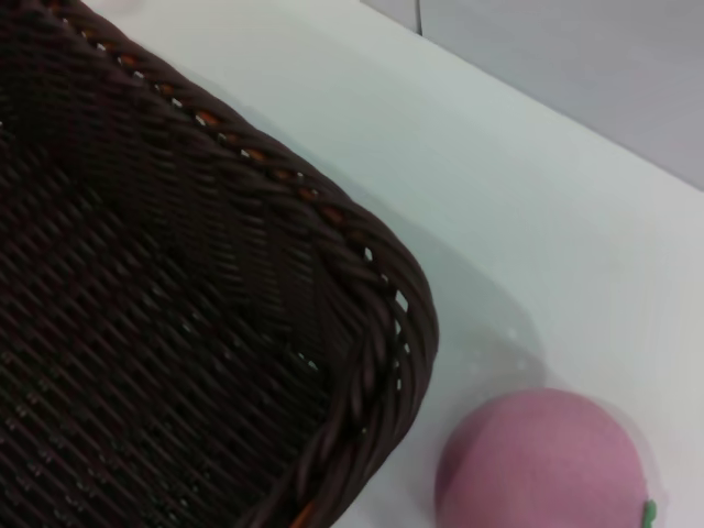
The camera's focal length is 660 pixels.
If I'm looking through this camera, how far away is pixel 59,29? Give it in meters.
0.231 metres
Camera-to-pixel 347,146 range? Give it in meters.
0.308 metres
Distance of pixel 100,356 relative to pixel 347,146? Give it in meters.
0.140 metres
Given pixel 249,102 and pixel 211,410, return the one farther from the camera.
pixel 249,102
